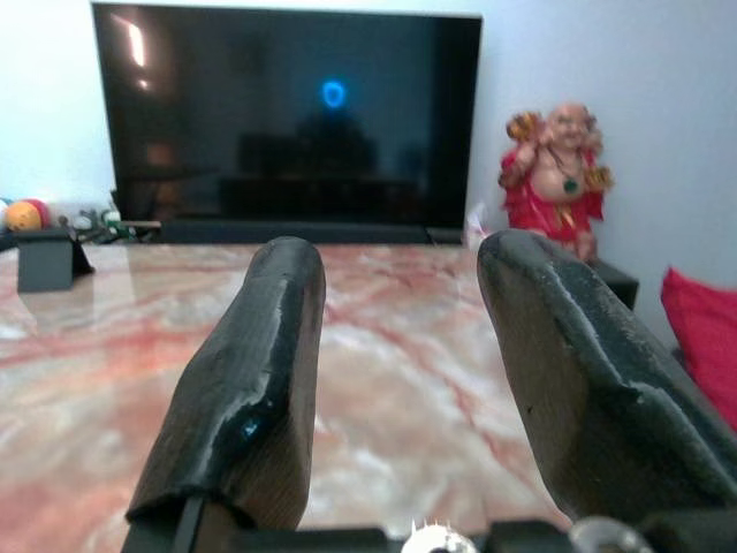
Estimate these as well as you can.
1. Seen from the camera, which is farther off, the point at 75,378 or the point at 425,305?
The point at 425,305
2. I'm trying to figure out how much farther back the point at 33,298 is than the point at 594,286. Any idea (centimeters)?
51.4 cm
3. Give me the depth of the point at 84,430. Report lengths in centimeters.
33.7 cm
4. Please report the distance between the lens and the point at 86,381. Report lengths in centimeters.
39.9 cm
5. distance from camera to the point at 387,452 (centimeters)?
32.1 cm
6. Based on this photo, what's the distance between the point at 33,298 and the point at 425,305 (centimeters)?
49.6 cm
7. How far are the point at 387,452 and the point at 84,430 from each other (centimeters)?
22.1 cm
